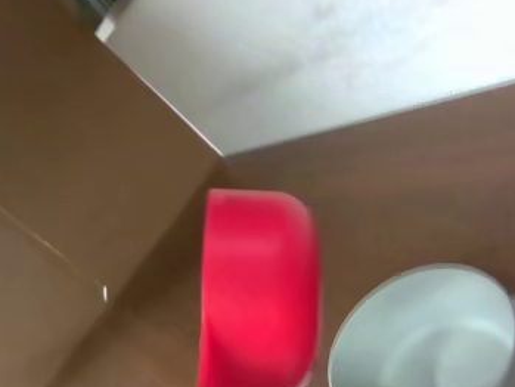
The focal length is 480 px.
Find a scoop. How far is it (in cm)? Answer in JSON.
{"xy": [260, 318], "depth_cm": 9.3}
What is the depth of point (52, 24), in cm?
97.5
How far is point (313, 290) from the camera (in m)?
0.097
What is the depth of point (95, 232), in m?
1.018
